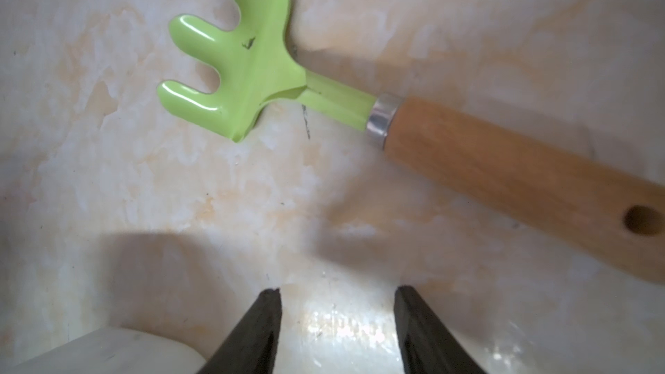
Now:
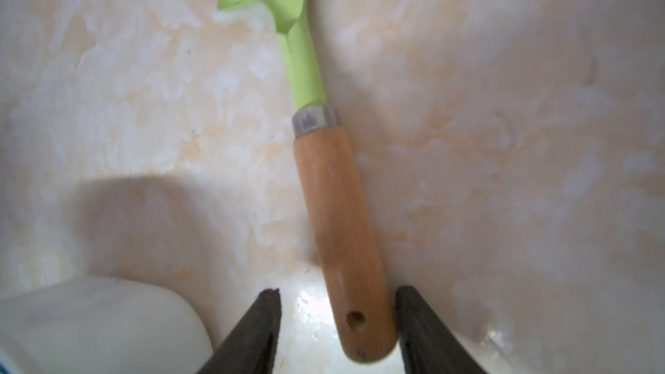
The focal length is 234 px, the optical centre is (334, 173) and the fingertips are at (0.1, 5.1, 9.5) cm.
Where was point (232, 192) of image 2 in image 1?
[245, 253]
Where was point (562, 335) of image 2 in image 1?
out of view
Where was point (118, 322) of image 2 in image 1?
out of view
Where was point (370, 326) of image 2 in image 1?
out of view
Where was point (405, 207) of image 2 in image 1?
[413, 280]
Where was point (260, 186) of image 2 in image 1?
[271, 249]
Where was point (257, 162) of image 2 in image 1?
[268, 227]
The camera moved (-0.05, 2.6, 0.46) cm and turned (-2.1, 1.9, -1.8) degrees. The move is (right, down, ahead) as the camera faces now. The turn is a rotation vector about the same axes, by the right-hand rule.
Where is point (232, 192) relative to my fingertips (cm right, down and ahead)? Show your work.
Match in image 1: (245, 253)
Lens distortion: small, but non-square pixels can throw off triangulation
Depth by eye ≈ 12.6 cm
Right of the camera ≈ -5.6 cm
Down from the camera ≈ 0.9 cm
Offset = (right, down, depth) − fingertips = (-5.6, 0.9, 12.6) − (0.1, 5.1, 9.5) = (-5.7, -4.2, 3.1) cm
Would closing now pinch that exact spot? no
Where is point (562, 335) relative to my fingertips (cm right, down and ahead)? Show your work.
Match in image 1: out of view, so can't triangulate
Depth by eye ≈ 8.2 cm
Right of the camera ≈ 8.0 cm
Down from the camera ≈ 5.3 cm
Offset = (right, down, depth) − fingertips = (8.0, 5.3, 8.2) − (0.1, 5.1, 9.5) = (7.9, 0.2, -1.3) cm
Would closing now pinch that exact spot? no
